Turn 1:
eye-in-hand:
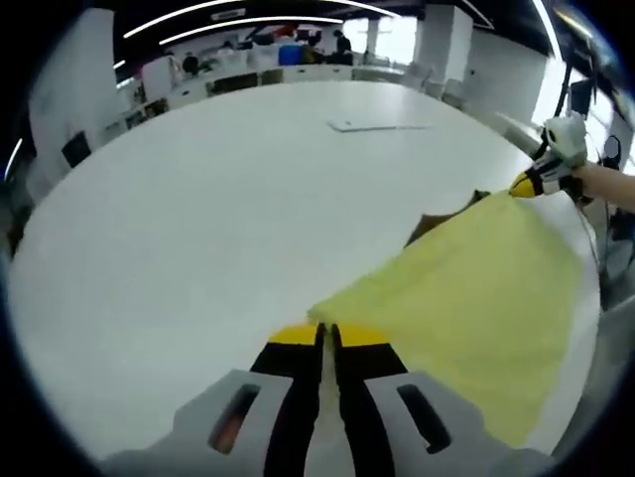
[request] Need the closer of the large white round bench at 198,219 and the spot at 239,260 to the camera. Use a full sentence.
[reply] Between the large white round bench at 198,219 and the spot at 239,260, the one more in the foreground is the spot at 239,260.
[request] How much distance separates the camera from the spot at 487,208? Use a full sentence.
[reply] The camera sees the spot at 487,208 at a depth of 20.3 cm.
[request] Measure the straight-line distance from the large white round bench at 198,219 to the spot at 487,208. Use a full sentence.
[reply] The 3D distance between the large white round bench at 198,219 and the spot at 487,208 comes to 32.8 cm.
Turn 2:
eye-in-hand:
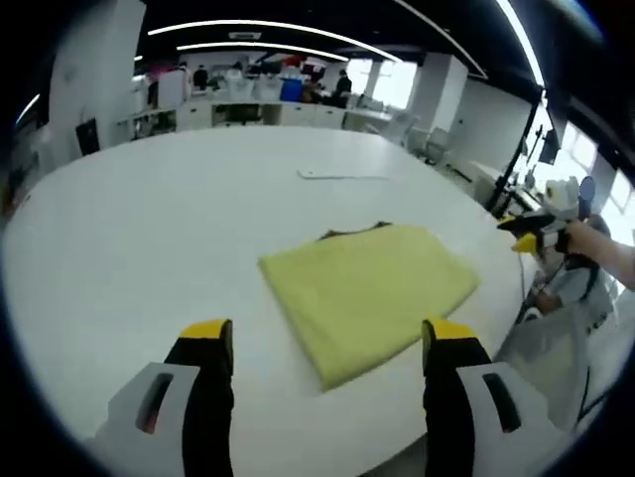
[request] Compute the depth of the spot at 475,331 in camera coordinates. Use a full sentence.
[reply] The scene depth at the spot at 475,331 is 26.0 cm.
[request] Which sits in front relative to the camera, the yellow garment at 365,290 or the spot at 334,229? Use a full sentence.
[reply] Looking at the yellow garment at 365,290 and the spot at 334,229, what sits nearer the lens is the yellow garment at 365,290.
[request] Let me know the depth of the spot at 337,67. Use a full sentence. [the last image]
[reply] The spot at 337,67 is at a depth of 652.0 cm.
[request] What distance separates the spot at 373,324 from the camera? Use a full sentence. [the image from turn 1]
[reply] The distance from the camera to the spot at 373,324 is 11.8 cm.
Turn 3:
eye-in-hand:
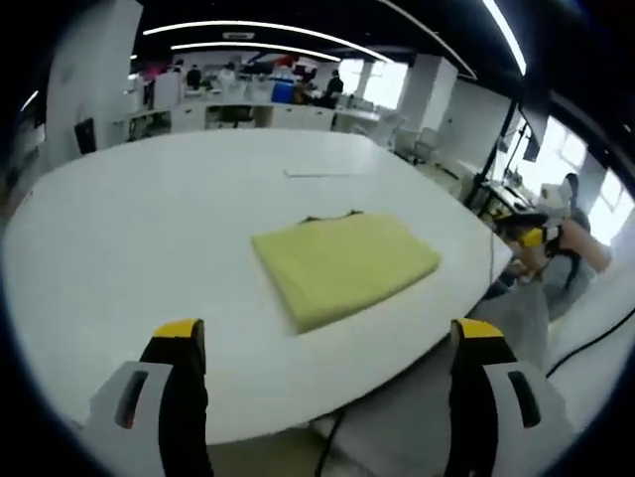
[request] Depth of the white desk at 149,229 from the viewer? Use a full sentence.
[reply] The camera sees the white desk at 149,229 at a depth of 32.7 cm.
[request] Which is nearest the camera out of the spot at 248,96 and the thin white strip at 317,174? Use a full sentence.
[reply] Between the thin white strip at 317,174 and the spot at 248,96, the nearer to the camera turns out to be the thin white strip at 317,174.
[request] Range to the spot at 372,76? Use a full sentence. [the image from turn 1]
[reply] The depth of the spot at 372,76 is 240.5 cm.
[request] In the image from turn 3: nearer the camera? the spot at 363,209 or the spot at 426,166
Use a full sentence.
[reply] Comparing how far the spot at 363,209 and the spot at 426,166 are from the camera, the nearer is the spot at 363,209.
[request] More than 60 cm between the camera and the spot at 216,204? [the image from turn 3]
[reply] no
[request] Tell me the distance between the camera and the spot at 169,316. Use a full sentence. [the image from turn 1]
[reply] The spot at 169,316 sits 11.7 cm from the camera.
